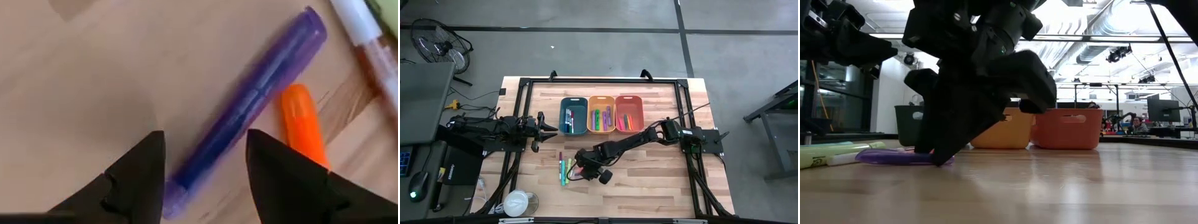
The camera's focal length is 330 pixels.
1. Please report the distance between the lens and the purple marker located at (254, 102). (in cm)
11.6 cm.
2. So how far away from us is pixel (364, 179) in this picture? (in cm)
12.9 cm.
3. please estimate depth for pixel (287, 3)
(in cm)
12.9 cm.
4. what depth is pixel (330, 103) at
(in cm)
12.9 cm.
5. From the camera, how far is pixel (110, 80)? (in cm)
11.3 cm.
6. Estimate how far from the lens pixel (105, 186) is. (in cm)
6.9 cm.
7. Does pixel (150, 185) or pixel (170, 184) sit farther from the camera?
Pixel (170, 184).
